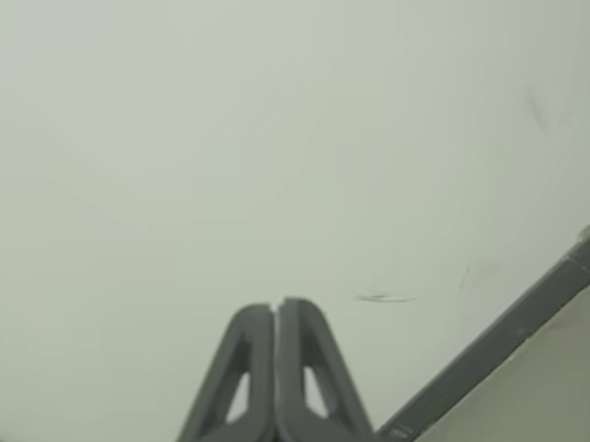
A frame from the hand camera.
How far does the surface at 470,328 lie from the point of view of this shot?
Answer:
958 millimeters
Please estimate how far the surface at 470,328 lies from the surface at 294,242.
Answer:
256 millimeters
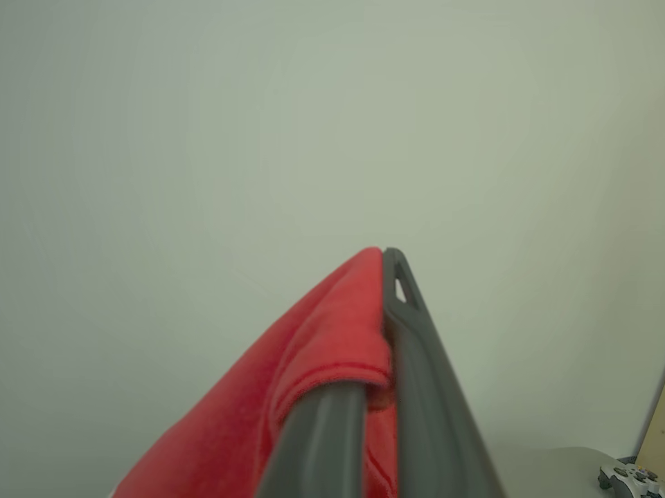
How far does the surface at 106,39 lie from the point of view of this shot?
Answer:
596 millimeters
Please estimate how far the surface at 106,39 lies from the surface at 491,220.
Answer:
715 millimeters
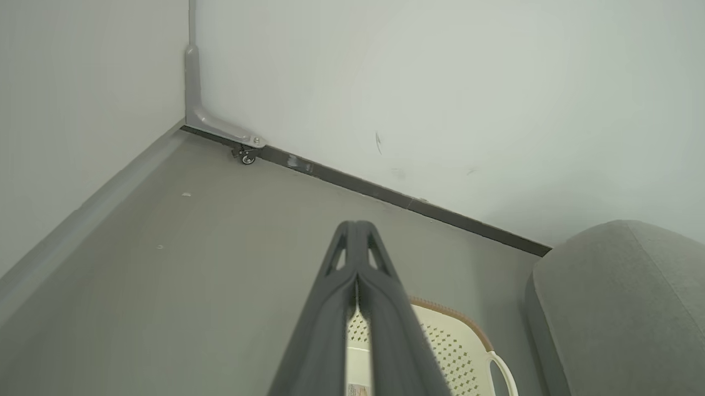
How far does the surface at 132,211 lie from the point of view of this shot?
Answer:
668 millimeters
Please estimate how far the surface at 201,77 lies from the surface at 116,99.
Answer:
284 millimeters
